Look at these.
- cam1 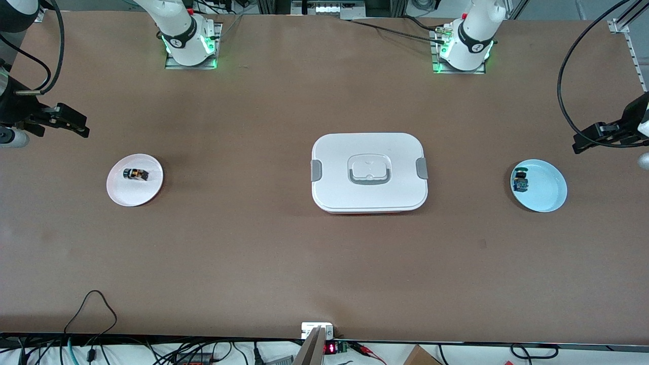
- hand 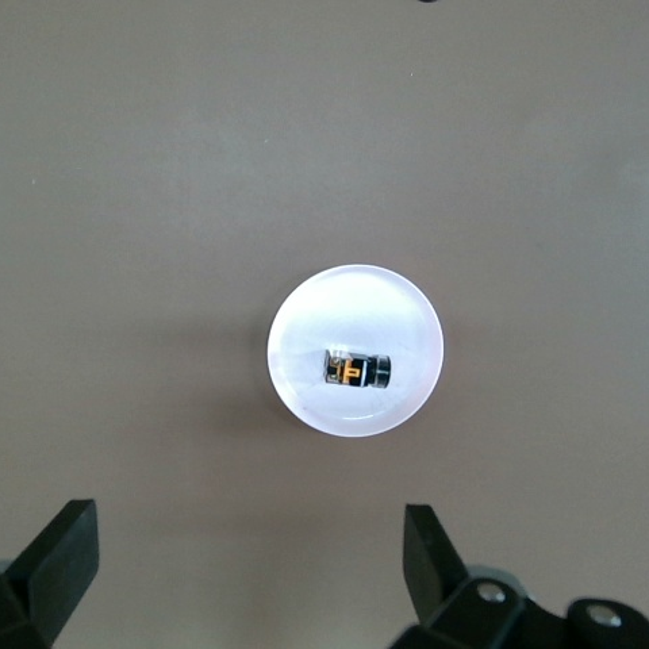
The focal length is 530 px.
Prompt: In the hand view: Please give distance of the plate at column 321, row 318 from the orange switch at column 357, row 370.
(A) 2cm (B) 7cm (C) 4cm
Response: (B) 7cm

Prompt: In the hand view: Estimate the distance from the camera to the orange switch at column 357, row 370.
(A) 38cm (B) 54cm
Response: (B) 54cm

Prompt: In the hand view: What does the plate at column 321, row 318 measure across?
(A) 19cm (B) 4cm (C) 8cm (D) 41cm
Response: (A) 19cm

